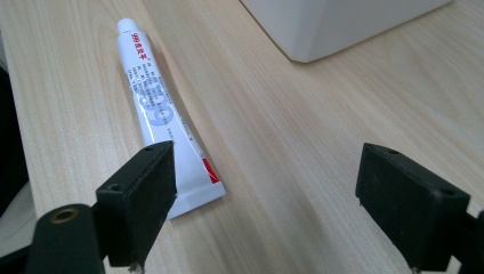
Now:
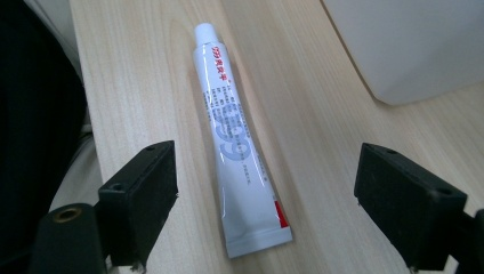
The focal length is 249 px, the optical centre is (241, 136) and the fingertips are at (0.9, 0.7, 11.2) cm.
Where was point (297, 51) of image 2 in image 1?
[218, 35]
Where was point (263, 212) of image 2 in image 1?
[192, 170]
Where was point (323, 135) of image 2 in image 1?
[249, 98]
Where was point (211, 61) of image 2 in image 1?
[131, 45]
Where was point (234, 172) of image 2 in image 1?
[159, 136]
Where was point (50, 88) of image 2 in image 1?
out of view
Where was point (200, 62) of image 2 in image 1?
[121, 47]
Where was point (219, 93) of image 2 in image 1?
[140, 70]
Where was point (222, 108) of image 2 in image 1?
[143, 82]
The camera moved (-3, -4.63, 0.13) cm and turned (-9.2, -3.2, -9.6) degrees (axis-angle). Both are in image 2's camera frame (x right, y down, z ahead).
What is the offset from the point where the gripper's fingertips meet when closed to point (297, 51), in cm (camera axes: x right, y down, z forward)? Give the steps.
In image 1: (218, 35)
Lens distortion: small
With the camera's turn undone = (218, 35) rotated by (9.2, 3.2, 9.6) degrees = (253, -16)
Parallax in y = -16 - 51 = -67 px
Pixels from centre = -16 - 136 = -152 px
Depth = (focal length * move down - pixels from centre * move ahead) / parallax = (249 * (-4.63) - (-152) * 0.13) / (-67) = (-1152.87 - (-19.76)) / (-67) = -1133.11 / (-67) = 16.9 cm
Right of the camera = (x - centre x) * depth / focal length = (297 - 241) * 16.9 / 249 = 3.8 cm
Down from the camera = (y - centre y) * depth / focal length = (51 - 136) * 16.9 / 249 = -5.8 cm
Offset = (right, down, depth) - fingertips = (3.8, -5.8, 16.9) - (0.9, 0.7, 11.2) = (2.9, -6.5, 5.7) cm
Is that point where the fingertips would close? no
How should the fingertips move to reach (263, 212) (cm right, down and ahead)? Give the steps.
In image 1: (192, 170)
Lens distortion: small
With the camera's turn undone = (192, 170) rotated by (9.2, 3.2, 9.6) degrees = (205, 123)
Parallax in y = 123 - 212 = -89 px
Pixels from centre = 123 - 136 = -13 px
Depth = (focal length * move down - pixels from centre * move ahead) / parallax = (249 * (-4.63) - (-13) * 0.13) / (-89) = (-1152.87 - (-1.69)) / (-89) = -1151.18 / (-89) = 12.9 cm
Right of the camera = (x - centre x) * depth / focal length = (263 - 241) * 12.9 / 249 = 1.1 cm
Down from the camera = (y - centre y) * depth / focal length = (212 - 136) * 12.9 / 249 = 3.9 cm
Offset = (right, down, depth) - fingertips = (1.1, 3.9, 12.9) - (0.9, 0.7, 11.2) = (0.2, 3.2, 1.7) cm
Is that point where the fingertips would close? no
